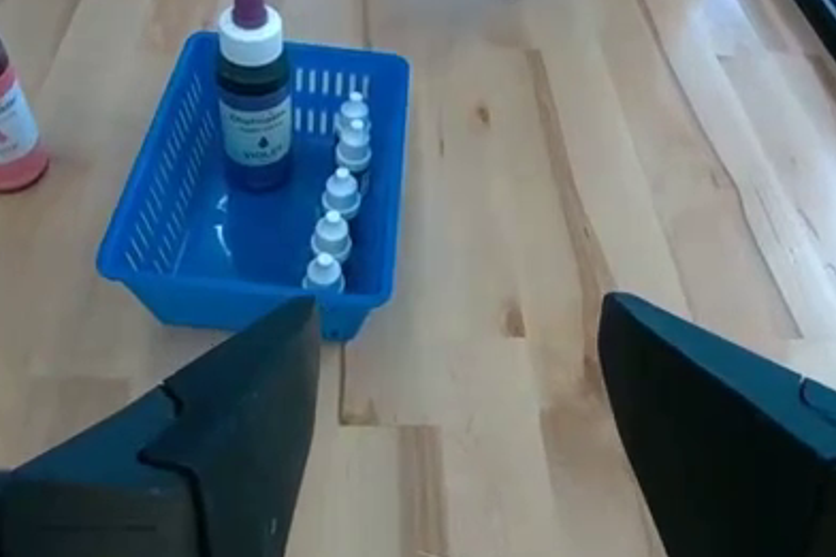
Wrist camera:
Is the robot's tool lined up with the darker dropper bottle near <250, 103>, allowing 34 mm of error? No.
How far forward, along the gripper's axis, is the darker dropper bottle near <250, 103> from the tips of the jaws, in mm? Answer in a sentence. The approach-axis offset between the TCP and the darker dropper bottle near <250, 103> is 219 mm.
